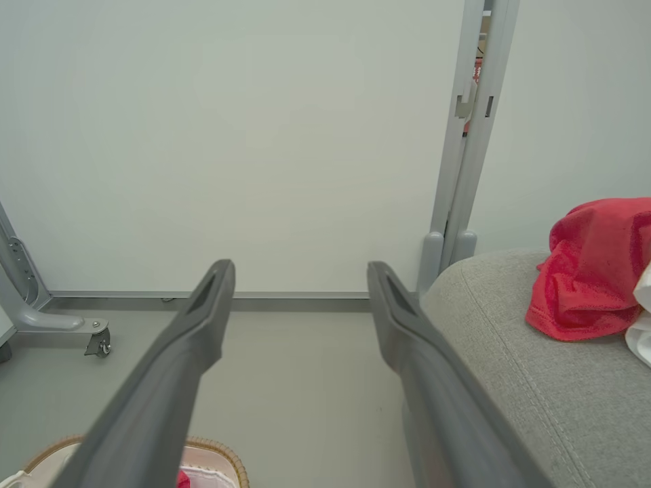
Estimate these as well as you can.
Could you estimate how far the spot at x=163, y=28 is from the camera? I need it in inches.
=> Seen from the camera, the spot at x=163, y=28 lies at a depth of 20.9 in.
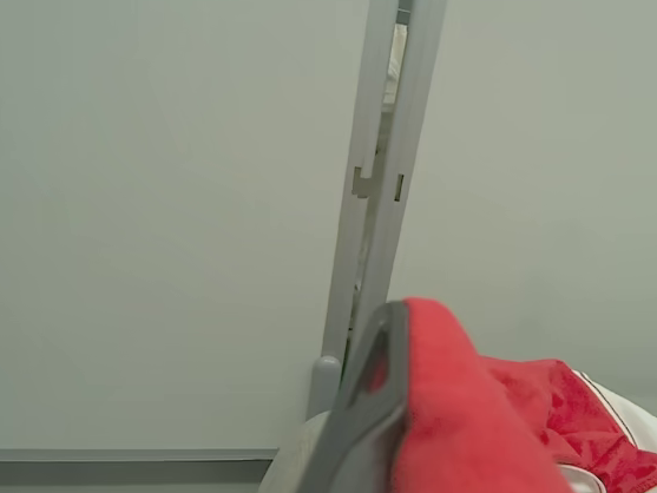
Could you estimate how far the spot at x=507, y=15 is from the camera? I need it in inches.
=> Seen from the camera, the spot at x=507, y=15 lies at a depth of 26.7 in.
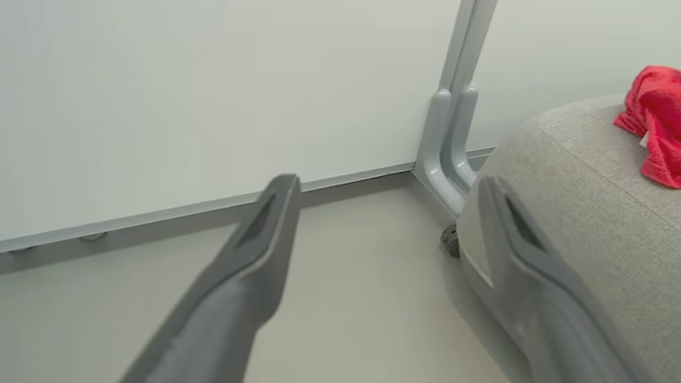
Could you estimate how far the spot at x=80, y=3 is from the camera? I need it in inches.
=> Seen from the camera, the spot at x=80, y=3 lies at a depth of 19.0 in.
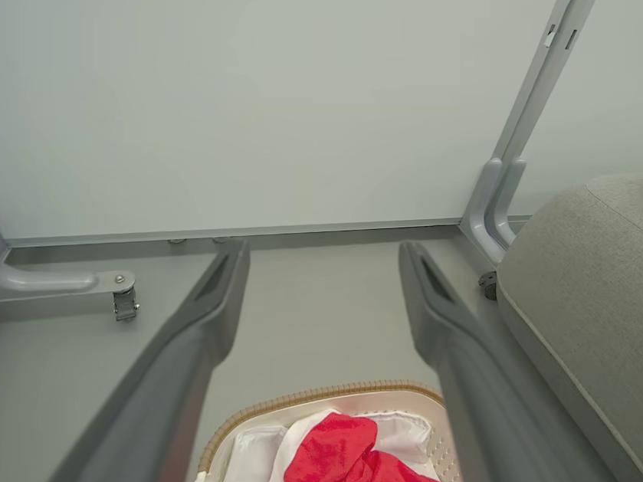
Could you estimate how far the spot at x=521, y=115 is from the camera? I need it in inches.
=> Seen from the camera, the spot at x=521, y=115 lies at a depth of 30.0 in.
